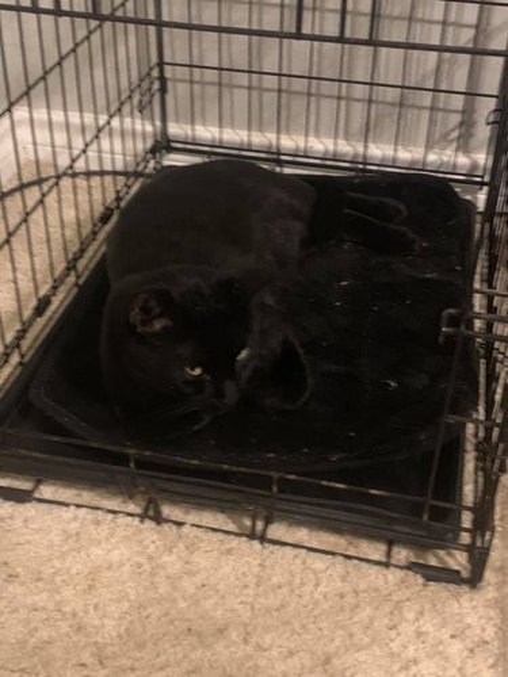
The black mat inside crate at (339, 350) appears at a camera distance of 1.30 metres.
Pixel (68, 427) appears at a camera distance of 1.20 metres.
Pixel (413, 69) appears at a camera distance of 1.55 metres.
Pixel (449, 214) appears at a camera distance of 1.47 metres.
Pixel (378, 368) appears at a camera distance of 1.27 metres.
Measured in 3D, the distance from the black mat inside crate at (339, 350) to pixel (413, 69) is 0.43 metres.
Taking depth into account, pixel (378, 368) and pixel (449, 214) are 0.28 metres apart.
